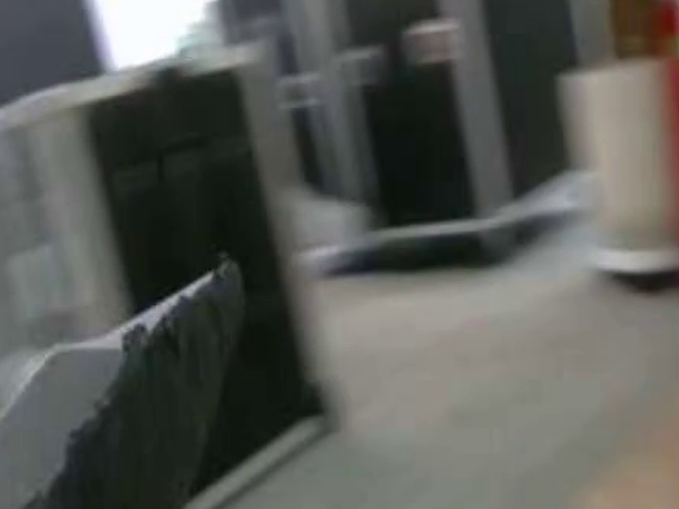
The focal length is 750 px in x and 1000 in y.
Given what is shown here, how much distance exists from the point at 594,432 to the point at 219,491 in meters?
0.81

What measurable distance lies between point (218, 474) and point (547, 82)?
5.752ft

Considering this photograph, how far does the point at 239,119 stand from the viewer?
1.74 metres

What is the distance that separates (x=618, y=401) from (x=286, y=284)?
79.0cm

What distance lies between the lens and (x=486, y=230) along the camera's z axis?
2.55m

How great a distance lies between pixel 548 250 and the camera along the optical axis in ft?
8.54

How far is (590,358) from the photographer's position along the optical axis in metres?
1.66

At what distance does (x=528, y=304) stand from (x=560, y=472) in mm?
923

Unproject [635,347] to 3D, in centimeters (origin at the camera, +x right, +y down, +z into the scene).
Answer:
(68.2, 16.0, 161.5)

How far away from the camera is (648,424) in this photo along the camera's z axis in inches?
51.07

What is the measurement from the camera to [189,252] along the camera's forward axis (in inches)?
64.82

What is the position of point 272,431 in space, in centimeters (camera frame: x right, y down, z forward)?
(-14.3, 30.3, 174.8)

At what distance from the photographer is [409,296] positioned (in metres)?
2.73

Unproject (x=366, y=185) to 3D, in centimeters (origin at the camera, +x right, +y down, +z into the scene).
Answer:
(12.1, -20.6, 299.0)

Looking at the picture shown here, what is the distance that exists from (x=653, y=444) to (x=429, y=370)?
2.659 feet

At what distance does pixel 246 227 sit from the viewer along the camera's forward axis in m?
1.74

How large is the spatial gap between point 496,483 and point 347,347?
110.9cm

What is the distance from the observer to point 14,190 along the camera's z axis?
1609mm
